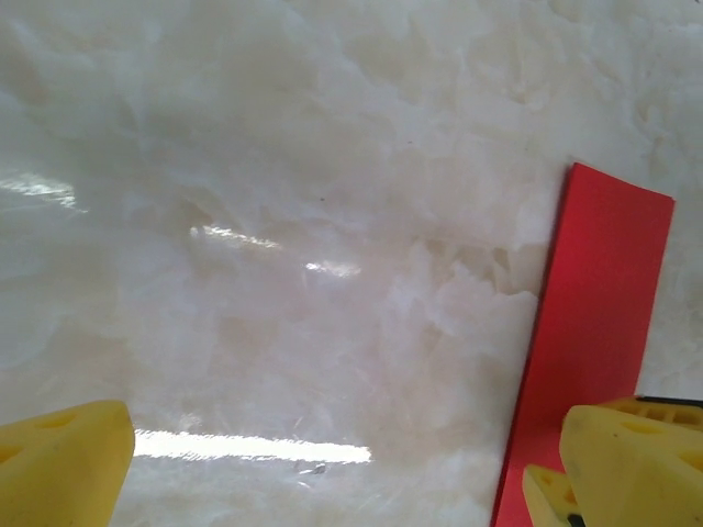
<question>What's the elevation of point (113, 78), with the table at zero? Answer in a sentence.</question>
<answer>Relative to the table, the height of point (113, 78) is 0 mm.</answer>
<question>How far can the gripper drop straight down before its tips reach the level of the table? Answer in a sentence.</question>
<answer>The tool tip's height over the table is 69 mm.</answer>
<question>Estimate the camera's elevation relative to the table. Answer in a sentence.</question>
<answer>The camera is 149 mm above the table.</answer>
